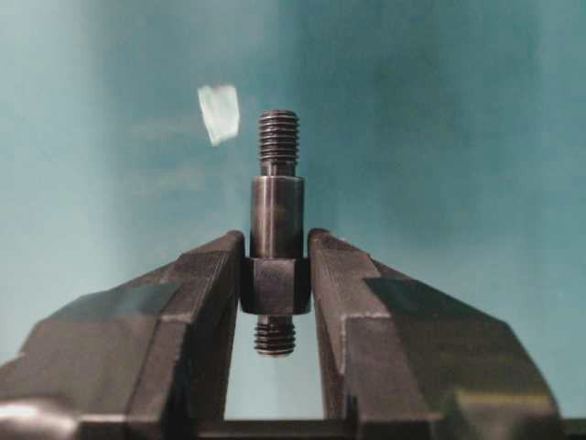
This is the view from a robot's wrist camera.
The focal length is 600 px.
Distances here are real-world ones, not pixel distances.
The distance from pixel column 555, row 305 to pixel column 43, row 135 is 0.18 m.
A string stretched from pixel column 515, row 29 to pixel column 535, row 301 would measure 0.09 m.
Pixel column 555, row 305 lies at roughly 0.20 m from the camera.
Judging by eye, pixel column 513, row 181 is 0.20 m from the camera.
Seen from the camera, pixel column 515, row 29 lies at a depth of 0.19 m.
The distance of pixel column 168, row 185 from pixel column 55, row 57 is about 0.05 m.
